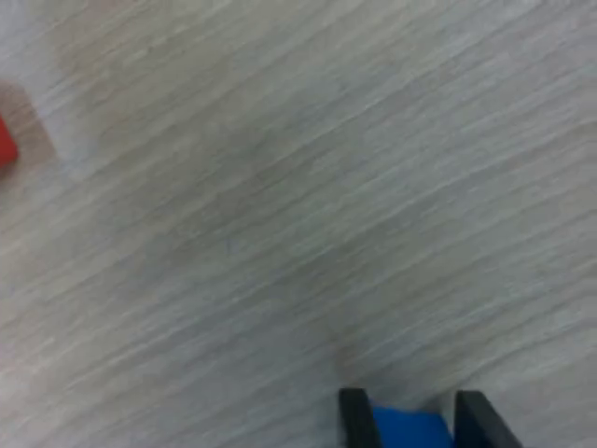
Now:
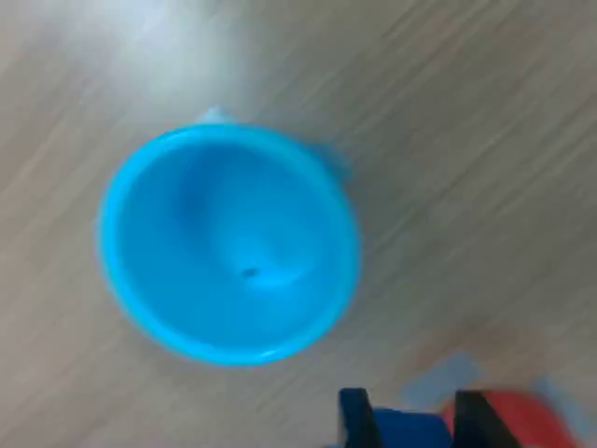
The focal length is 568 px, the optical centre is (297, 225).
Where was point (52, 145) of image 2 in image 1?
out of view
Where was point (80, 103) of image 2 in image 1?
out of view
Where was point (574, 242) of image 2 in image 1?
out of view
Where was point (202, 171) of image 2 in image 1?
out of view
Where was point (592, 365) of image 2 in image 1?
out of view
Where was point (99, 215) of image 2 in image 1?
out of view
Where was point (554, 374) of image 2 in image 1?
out of view
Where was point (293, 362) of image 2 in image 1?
out of view
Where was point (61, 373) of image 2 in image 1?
out of view
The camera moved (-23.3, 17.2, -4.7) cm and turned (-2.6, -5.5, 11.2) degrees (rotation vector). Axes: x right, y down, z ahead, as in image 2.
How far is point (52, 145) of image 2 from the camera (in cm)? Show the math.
In image 1: out of view, so can't triangulate
Depth by eye ≈ 29.4 cm
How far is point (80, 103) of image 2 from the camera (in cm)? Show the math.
In image 1: out of view, so can't triangulate
Depth by eye ≈ 28.6 cm
